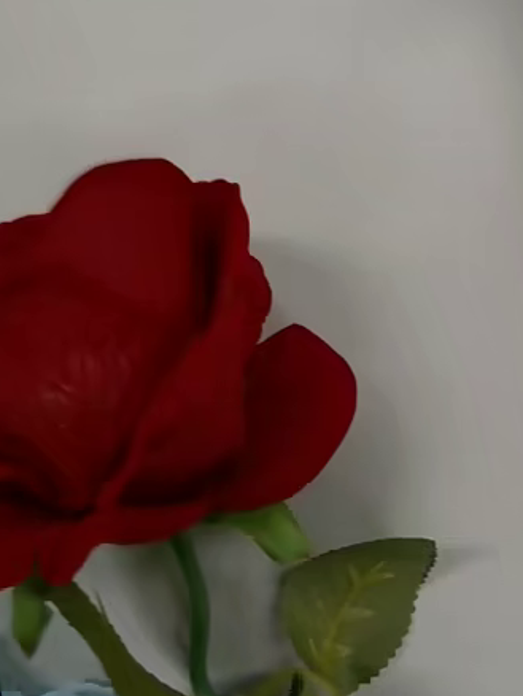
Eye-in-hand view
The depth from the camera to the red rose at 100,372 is ten centimetres.
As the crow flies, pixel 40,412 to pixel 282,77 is eleven centimetres.
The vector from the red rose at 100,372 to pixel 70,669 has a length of eleven centimetres.
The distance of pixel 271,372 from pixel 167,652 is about eight centimetres.
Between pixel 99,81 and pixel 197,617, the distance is fourteen centimetres.
